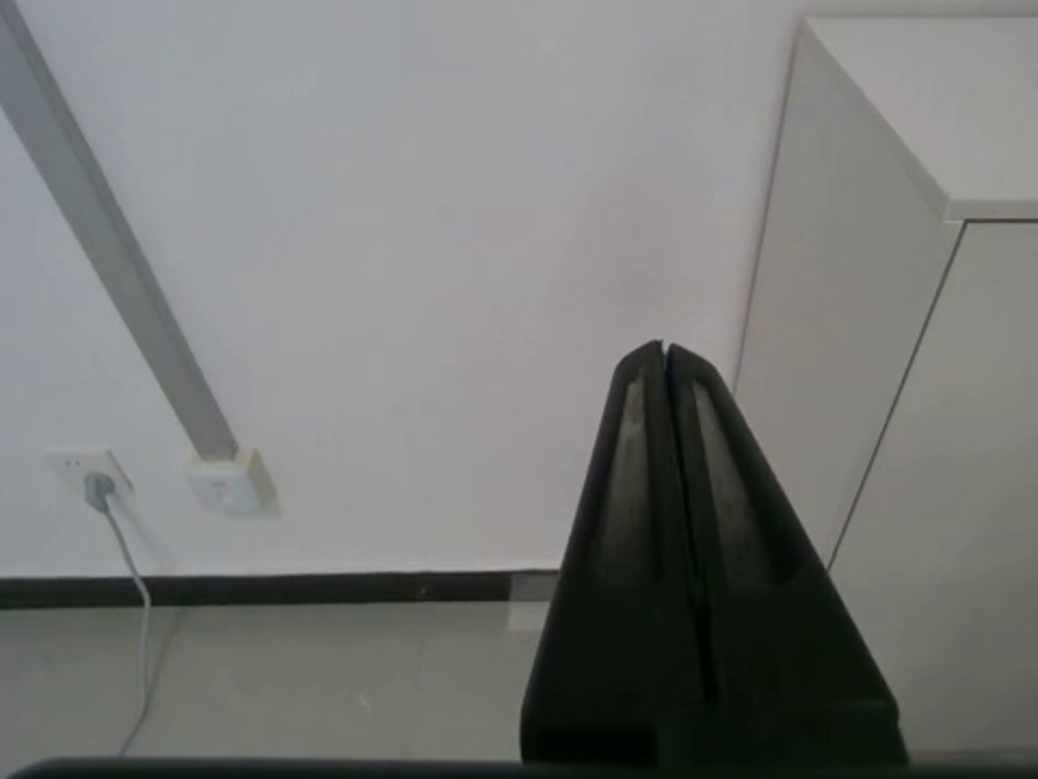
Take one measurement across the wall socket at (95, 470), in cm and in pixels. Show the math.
Actual span ≈ 6.9 cm
Endpoints: (58, 472), (122, 469)
Span in pixels = sqrt((122 - 58)^2 + (472 - 469)^2) = 64 px
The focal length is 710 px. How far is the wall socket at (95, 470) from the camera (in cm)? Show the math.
Distance from the camera = focal length * actual span / span in pixels = 710 * 6.9 / 64 = 76.5 cm
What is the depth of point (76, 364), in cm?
64.8
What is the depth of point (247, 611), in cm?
90.1
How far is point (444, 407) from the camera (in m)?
0.693
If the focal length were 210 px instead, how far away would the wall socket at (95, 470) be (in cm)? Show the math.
Distance from the camera = focal length * actual span / span in pixels = 210 * 6.9 / 64 = 22.6 cm
